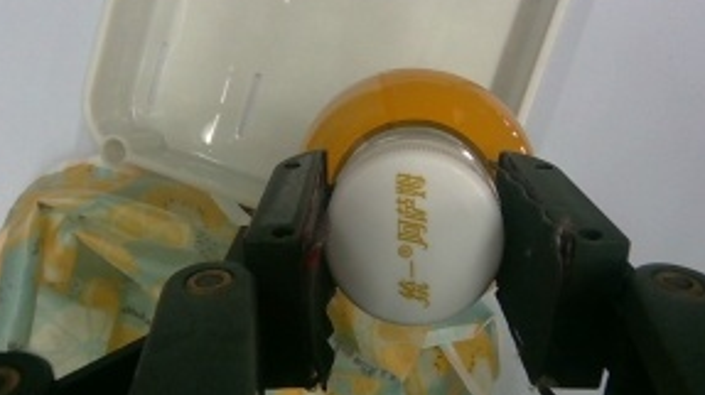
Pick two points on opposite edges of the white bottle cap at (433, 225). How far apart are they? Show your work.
Physical size ≈ 3.0 cm
Endpoints: (330, 225), (502, 225)
Apparent size = 502 − 330 = 172 px
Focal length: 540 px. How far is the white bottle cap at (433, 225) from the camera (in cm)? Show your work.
Distance from the camera = focal length × physical size ÷ apparent size = 540 × 3.0 ÷ 172 = 9.4 cm
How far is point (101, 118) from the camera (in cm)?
26.8
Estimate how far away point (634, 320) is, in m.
0.07
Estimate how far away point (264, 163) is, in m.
0.29
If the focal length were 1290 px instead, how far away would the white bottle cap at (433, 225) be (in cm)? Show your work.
Distance from the camera = focal length × physical size ÷ apparent size = 1290 × 3.0 ÷ 172 = 22.5 cm
